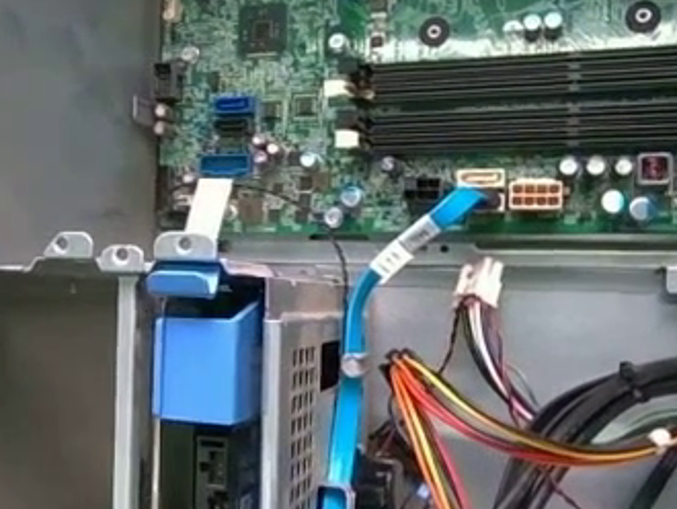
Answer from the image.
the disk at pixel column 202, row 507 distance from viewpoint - 0.205 metres
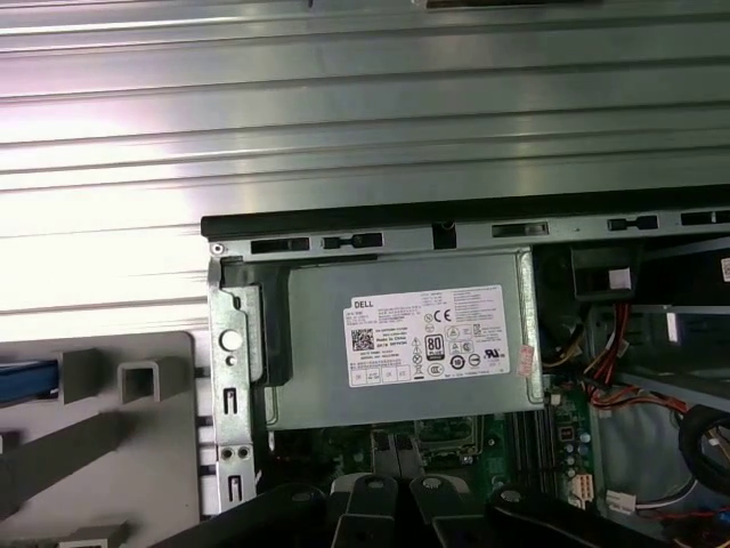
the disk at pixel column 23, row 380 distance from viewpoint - 0.292 metres
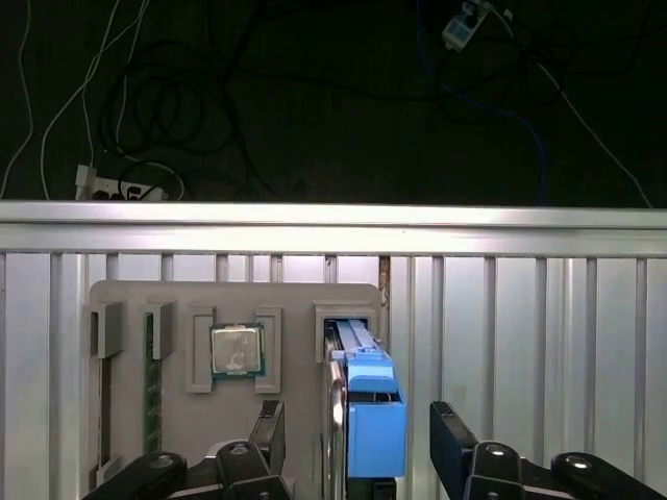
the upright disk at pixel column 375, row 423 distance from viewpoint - 0.145 metres
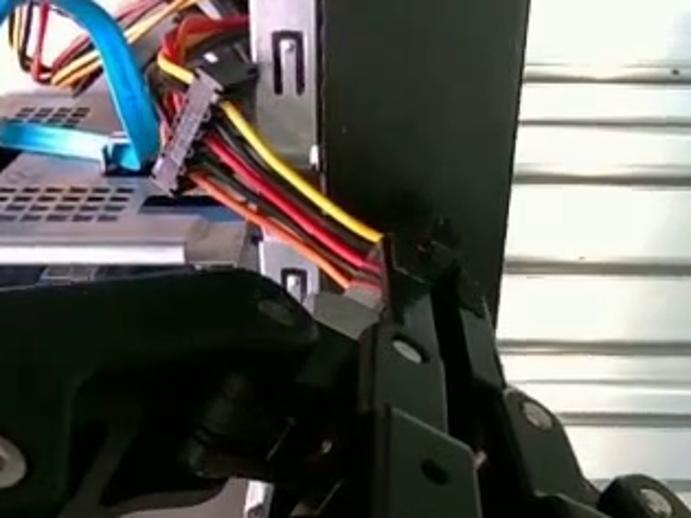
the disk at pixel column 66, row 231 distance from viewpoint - 0.214 metres
